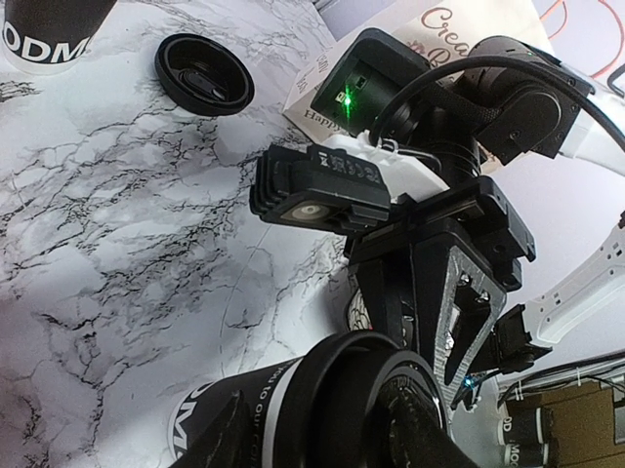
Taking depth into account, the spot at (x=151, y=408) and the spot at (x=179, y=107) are 20.7 cm apart.
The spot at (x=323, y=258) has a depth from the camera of 29.8 cm.
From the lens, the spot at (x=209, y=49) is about 24.3 cm away.
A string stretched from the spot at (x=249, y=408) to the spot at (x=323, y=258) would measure 20.7 cm.
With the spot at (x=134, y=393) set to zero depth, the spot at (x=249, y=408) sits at -4.2 cm.
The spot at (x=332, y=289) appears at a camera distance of 29.3 cm.
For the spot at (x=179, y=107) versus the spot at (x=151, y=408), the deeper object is the spot at (x=179, y=107).
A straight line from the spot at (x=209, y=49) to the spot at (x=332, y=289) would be 24.1 cm long.
